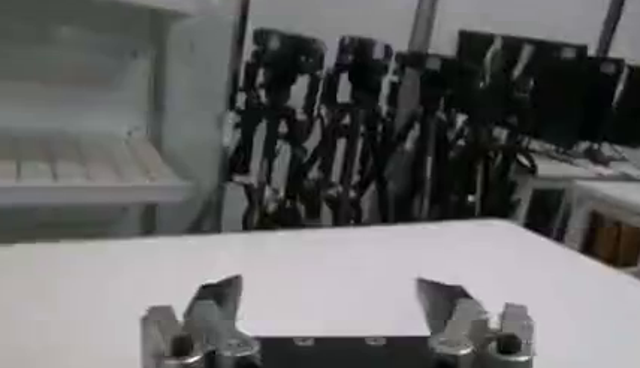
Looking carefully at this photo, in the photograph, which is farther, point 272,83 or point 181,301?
point 272,83

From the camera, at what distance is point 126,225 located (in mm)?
1277

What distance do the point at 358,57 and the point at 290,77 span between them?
0.237 metres

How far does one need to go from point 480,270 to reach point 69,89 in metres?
0.999

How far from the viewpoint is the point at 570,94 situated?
67.38 inches

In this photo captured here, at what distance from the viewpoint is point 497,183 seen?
5.249ft

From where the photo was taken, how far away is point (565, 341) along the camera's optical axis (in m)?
0.514

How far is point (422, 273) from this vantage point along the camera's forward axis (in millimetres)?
612

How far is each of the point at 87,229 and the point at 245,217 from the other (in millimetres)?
409

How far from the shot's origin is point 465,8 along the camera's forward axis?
6.717 ft

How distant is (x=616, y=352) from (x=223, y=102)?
67.5 cm

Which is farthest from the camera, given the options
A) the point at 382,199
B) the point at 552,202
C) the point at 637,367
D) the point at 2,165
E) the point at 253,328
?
the point at 552,202

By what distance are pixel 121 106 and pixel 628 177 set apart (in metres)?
1.755

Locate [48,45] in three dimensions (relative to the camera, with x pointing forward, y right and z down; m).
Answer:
(1.091, -0.622, -0.317)

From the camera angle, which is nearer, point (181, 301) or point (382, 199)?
point (181, 301)

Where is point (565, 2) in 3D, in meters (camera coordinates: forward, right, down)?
(2.359, 1.167, -0.866)

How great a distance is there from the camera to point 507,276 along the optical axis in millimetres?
657

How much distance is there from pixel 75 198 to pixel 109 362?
588mm

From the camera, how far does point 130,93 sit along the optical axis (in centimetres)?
121.3

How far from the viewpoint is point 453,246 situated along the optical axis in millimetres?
732

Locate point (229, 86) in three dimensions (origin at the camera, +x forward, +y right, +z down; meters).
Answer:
(0.861, -0.161, -0.173)

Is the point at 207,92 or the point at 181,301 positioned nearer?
the point at 181,301

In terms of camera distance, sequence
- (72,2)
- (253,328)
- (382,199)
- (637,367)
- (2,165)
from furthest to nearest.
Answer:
(382,199)
(72,2)
(2,165)
(637,367)
(253,328)
